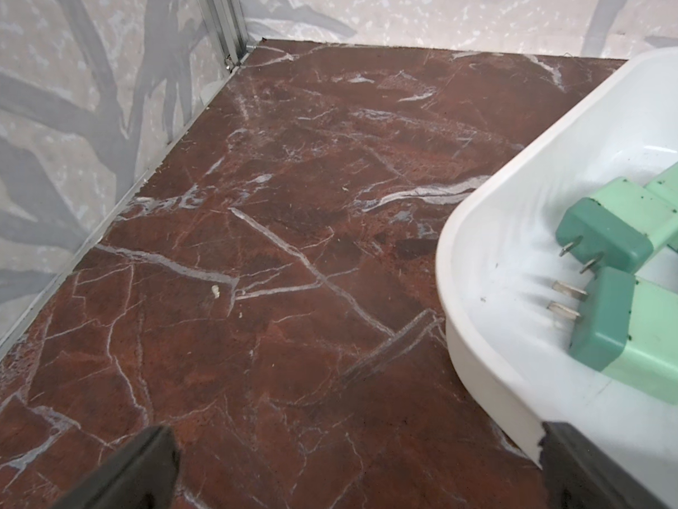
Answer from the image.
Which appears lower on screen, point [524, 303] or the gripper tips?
The gripper tips.
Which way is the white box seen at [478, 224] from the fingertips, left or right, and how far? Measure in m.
0.056 meters to the right.
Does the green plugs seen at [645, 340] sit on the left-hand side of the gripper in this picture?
Nope.
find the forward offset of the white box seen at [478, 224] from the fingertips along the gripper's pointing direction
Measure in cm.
9.1 centimeters.
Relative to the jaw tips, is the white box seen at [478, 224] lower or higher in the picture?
Higher.
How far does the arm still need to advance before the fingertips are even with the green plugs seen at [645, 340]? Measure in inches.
2.2 inches.
